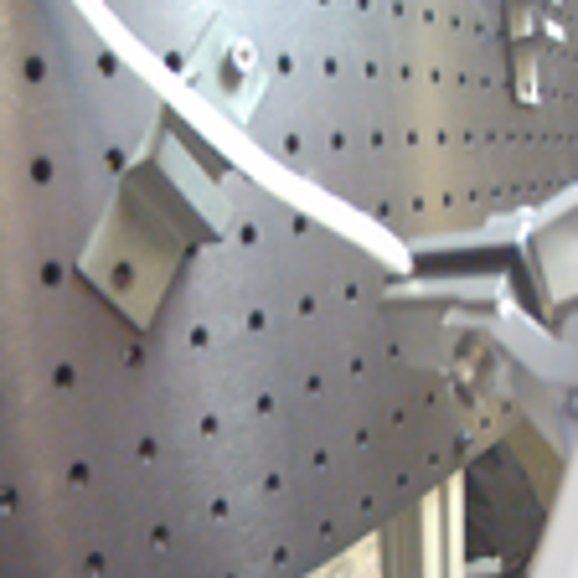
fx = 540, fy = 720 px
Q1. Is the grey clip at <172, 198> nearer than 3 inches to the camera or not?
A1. no

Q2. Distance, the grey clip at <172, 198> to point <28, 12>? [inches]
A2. Approximately 2.6 inches.

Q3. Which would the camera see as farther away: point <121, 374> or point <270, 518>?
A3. It's point <270, 518>.

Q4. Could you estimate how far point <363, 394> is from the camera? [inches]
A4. 9.2 inches, roughly.

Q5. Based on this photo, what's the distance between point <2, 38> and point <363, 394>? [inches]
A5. 6.9 inches

